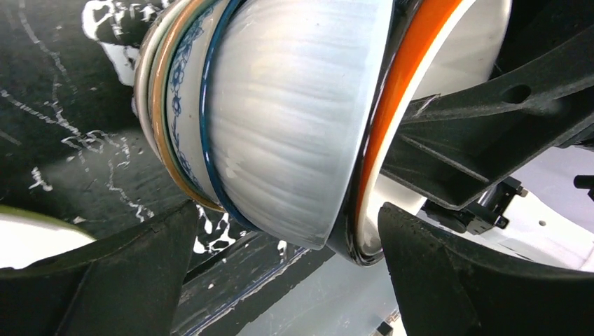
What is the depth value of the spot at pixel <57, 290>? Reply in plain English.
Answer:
61mm from the camera.
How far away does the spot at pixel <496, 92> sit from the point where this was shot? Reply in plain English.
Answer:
115mm, roughly.
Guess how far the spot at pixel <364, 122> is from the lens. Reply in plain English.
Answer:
It's 85mm away.
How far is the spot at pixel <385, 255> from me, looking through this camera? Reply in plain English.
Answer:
Approximately 137mm.
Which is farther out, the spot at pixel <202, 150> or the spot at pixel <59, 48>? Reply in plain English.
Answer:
The spot at pixel <59, 48> is more distant.
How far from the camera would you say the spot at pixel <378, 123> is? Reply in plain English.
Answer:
Estimated at 91mm.
